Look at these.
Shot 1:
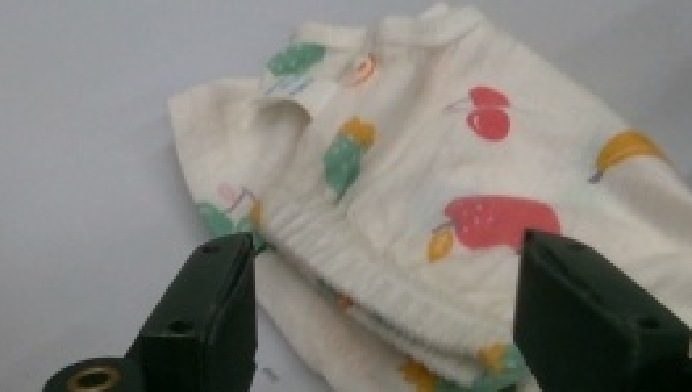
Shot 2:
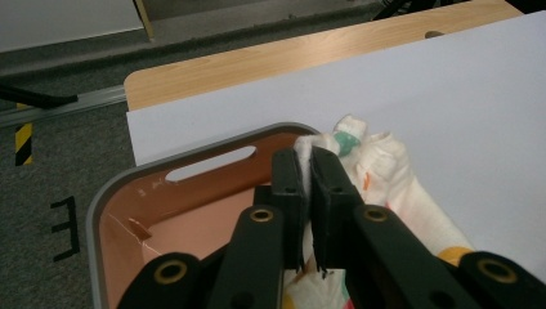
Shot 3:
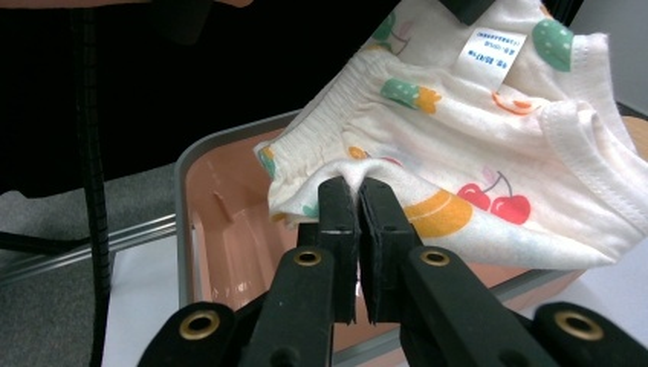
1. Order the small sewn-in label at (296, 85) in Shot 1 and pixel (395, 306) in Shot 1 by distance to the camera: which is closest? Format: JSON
{"value": "pixel (395, 306) in Shot 1"}
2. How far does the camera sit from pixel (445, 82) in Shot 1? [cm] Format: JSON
{"value_cm": 20.9}
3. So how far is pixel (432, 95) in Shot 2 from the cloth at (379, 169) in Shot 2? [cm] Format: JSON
{"value_cm": 34.2}
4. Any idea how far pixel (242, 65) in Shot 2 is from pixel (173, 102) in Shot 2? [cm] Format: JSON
{"value_cm": 13.5}
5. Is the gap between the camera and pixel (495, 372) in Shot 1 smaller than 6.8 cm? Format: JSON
{"value": false}
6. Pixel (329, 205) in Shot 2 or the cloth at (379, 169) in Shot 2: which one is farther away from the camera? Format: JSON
{"value": "cloth at (379, 169) in Shot 2"}
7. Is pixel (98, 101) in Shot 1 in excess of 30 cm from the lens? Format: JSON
{"value": false}
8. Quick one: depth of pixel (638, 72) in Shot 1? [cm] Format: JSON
{"value_cm": 24.5}
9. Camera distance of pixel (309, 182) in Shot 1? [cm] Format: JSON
{"value_cm": 18.1}
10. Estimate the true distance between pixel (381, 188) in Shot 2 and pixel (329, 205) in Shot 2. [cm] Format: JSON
{"value_cm": 6.9}
